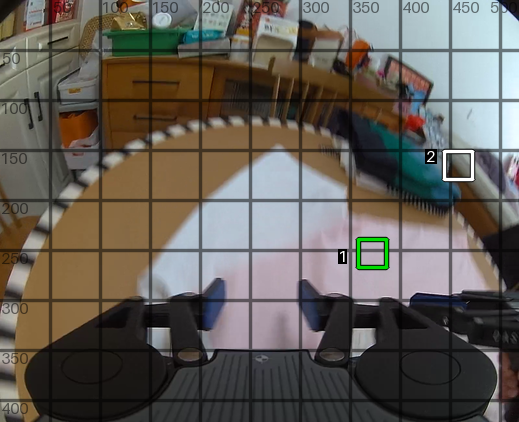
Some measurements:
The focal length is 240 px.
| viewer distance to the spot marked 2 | 103 cm |
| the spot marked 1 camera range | 29 cm |
